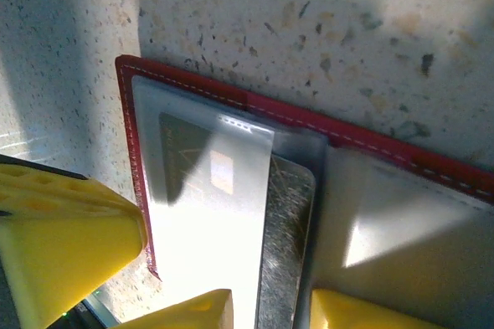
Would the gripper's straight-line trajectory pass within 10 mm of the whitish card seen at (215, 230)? No.
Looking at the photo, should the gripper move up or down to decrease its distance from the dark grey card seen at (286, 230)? Up.
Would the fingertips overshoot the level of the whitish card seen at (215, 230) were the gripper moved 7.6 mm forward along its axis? No.
